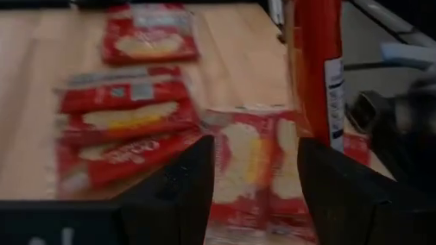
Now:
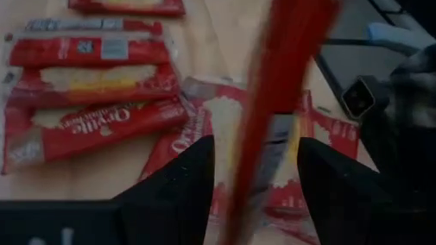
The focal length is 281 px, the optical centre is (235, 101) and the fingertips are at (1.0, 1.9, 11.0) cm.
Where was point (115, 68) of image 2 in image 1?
[143, 107]
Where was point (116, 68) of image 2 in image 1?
[144, 107]
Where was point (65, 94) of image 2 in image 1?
[104, 132]
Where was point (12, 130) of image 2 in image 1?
[64, 165]
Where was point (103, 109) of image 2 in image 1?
[134, 142]
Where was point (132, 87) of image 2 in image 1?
[159, 121]
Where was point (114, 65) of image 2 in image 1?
[142, 104]
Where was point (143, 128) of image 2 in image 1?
[170, 154]
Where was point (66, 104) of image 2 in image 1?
[105, 140]
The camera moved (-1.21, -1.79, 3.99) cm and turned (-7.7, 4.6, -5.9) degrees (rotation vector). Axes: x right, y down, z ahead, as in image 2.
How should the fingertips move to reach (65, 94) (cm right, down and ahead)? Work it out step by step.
In image 1: (104, 132)
Lens distortion: small
With the camera's turn undone = (104, 132) rotated by (7.7, -4.6, 5.9) degrees = (75, 79)
Shift in y = 79 - 94 = -15 px
Pixels from centre = 79 - 101 = -22 px
Depth = (focal length * move down - pixels from centre * move ahead) / shift = (281 * (-1.79) - (-22) * 3.99) / (-15) = (-502.99 - (-87.78)) / (-15) = -415.21 / (-15) = 27.7 cm
Right of the camera ≈ -17.0 cm
Down from the camera ≈ -0.7 cm
Offset = (right, down, depth) - fingertips = (-17.0, -0.7, 27.7) - (1.0, 1.9, 11.0) = (-18.0, -2.6, 16.7) cm
If I closed now, would that point be between the fingertips? no
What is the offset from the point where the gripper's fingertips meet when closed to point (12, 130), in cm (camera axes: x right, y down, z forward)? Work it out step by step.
In image 1: (64, 165)
Lens distortion: small
With the camera's turn undone = (64, 165) rotated by (7.7, -4.6, 5.9) degrees = (31, 109)
Shift in y = 109 - 130 = -21 px
Pixels from centre = 109 - 101 = 8 px
Depth = (focal length * move down - pixels from centre * move ahead) / shift = (281 * (-1.79) - 8 * 3.99) / (-21) = (-502.99 - 31.92) / (-21) = -534.91 / (-21) = 25.5 cm
Right of the camera ≈ -20.5 cm
Down from the camera ≈ 2.7 cm
Offset = (right, down, depth) - fingertips = (-20.5, 2.7, 25.5) - (1.0, 1.9, 11.0) = (-21.5, 0.8, 14.5) cm
If I closed now, would that point be between the fingertips? no
